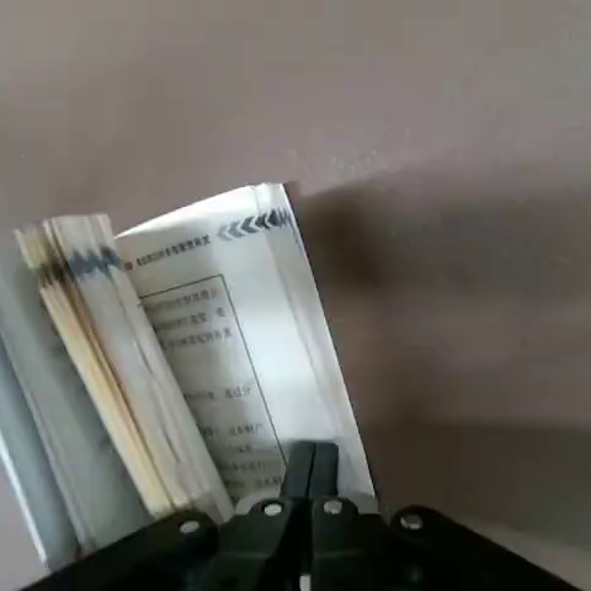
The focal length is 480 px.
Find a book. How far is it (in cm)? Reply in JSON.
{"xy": [166, 357], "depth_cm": 15.9}
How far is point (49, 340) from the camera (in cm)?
13.8
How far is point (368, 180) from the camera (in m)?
0.133
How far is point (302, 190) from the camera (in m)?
0.145
